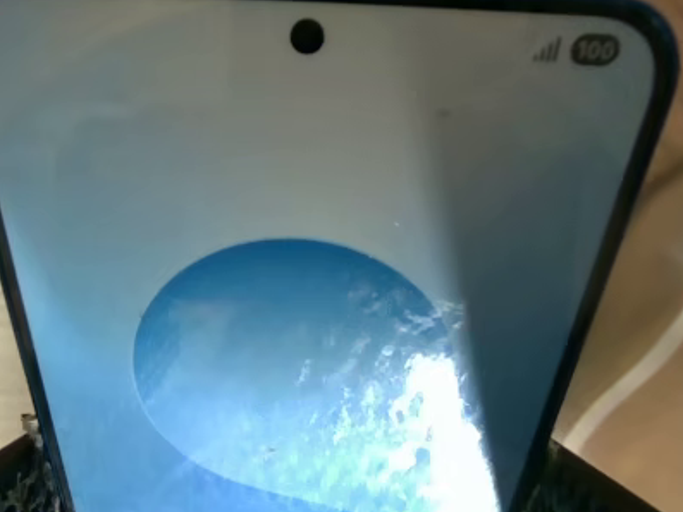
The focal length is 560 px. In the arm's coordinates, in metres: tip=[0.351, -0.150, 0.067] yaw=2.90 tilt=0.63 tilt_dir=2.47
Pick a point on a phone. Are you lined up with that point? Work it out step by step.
Phone: pixel (310, 287)
Spot straight below the gripper: (291, 467)
Error right in the picture ≈ 0.003 m
Error up in the picture ≈ 0.040 m
Picture right, in the arm's axes = (cos(yaw), sin(yaw)) = (cos(2.90), sin(2.90)) = (-0.971, 0.239)
Picture up, in the arm's axes = (-sin(yaw), cos(yaw)) = (-0.239, -0.971)
Move = error right * picture right + error up * picture up = 0.003 * (-0.971, 0.239) + 0.040 * (-0.239, -0.971) = (-0.012, -0.038) m
Target = tip + move = (0.351, -0.150) + (-0.012, -0.038) = (0.339, -0.188) m
Length of the move = sqrt((-0.012)^2 + (-0.038)^2) = 0.040 m
Lined up (within 0.02 m)? 0.040 >= 0.02, so no
